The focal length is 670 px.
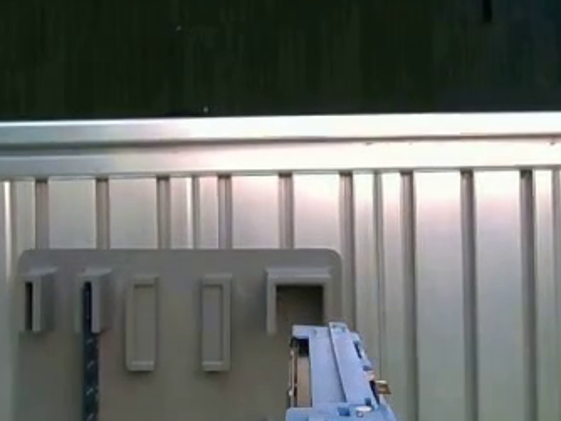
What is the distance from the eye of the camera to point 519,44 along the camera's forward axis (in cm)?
125.8

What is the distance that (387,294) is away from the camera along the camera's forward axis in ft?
1.420

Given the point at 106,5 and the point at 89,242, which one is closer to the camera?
the point at 89,242

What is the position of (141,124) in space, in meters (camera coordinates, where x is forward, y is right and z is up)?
(0.433, -0.089, 0.056)

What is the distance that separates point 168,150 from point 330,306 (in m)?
0.144

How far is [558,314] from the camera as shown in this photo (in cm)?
43.1

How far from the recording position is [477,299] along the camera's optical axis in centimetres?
43.1

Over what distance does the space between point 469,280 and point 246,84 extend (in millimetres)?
890

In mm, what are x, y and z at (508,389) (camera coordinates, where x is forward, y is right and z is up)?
(432, 149, -118)

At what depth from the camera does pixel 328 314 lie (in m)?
0.417

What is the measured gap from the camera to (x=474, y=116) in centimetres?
43.2

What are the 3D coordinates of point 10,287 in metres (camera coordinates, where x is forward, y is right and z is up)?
(0.433, -0.174, -0.050)

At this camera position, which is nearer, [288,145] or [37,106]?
[288,145]

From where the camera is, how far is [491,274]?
432 millimetres

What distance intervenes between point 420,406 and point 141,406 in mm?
179

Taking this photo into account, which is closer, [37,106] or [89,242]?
[89,242]

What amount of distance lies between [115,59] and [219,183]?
90.6 cm

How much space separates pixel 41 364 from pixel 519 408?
1.021 ft

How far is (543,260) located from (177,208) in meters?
0.242

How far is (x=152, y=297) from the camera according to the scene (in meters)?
0.419

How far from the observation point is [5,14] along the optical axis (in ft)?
4.126
